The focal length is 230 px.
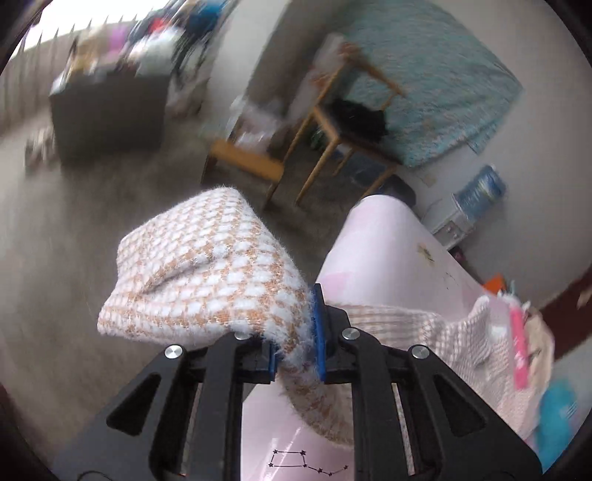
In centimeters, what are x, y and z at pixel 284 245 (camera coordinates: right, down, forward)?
(-5.2, 3.4, 92.1)

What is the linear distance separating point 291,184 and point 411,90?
104.6 centimetres

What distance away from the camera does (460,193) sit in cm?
132.9

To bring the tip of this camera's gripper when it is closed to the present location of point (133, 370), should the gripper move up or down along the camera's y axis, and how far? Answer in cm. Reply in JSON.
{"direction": "down", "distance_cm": 32.8}

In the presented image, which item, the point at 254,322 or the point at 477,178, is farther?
the point at 477,178

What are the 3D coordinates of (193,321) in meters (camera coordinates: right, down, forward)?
(-0.046, 0.038, 0.089)

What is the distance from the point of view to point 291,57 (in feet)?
3.343

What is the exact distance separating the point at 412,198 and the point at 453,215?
0.351 metres

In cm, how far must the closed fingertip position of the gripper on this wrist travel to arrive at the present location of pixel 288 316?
4.3

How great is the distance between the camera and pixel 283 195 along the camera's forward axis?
1.090 metres

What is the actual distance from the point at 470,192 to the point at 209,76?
184.3cm

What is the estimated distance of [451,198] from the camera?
1.384m

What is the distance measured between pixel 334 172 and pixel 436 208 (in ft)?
2.831

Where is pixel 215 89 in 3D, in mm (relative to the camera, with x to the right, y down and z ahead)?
(-468, -848, 1048)

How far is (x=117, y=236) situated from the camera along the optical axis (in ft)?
1.938

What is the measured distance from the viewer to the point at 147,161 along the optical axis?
82.6cm

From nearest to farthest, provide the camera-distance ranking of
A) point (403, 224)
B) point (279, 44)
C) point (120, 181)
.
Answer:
point (403, 224), point (120, 181), point (279, 44)

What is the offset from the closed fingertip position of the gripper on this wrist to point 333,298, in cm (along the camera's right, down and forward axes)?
(4.2, 3.7, 12.4)

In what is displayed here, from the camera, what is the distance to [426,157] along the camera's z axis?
4.363 ft

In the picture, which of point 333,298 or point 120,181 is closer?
point 333,298

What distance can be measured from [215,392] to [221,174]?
96.4 cm

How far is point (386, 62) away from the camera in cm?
107.9

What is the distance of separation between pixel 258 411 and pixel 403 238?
1.155ft

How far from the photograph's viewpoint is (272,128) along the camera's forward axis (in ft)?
3.561

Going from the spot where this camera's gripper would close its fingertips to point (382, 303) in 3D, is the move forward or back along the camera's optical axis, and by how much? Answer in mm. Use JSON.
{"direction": "forward", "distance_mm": 135}

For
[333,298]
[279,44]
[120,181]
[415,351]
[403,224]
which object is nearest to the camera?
[415,351]

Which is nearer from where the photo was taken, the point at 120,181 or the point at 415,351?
the point at 415,351
